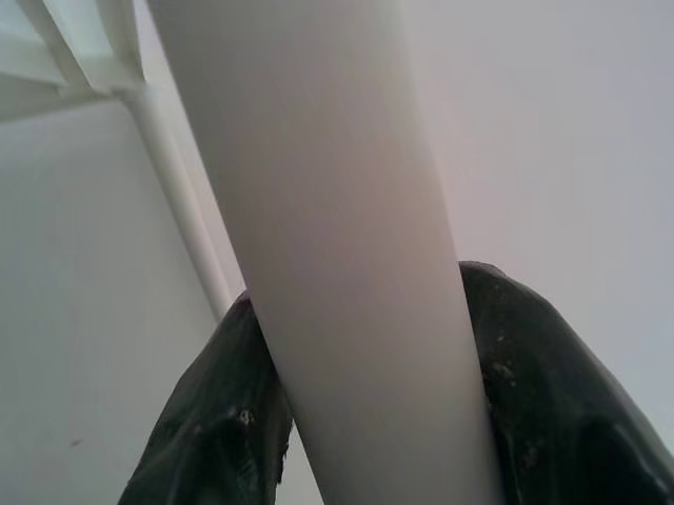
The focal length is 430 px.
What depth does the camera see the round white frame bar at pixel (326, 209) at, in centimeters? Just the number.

6.0

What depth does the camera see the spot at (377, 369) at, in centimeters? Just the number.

6.2

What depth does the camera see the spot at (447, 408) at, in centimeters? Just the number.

6.4

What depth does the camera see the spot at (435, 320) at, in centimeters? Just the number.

6.3

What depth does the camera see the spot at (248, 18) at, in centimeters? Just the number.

5.6

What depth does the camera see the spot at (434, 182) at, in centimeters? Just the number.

6.5

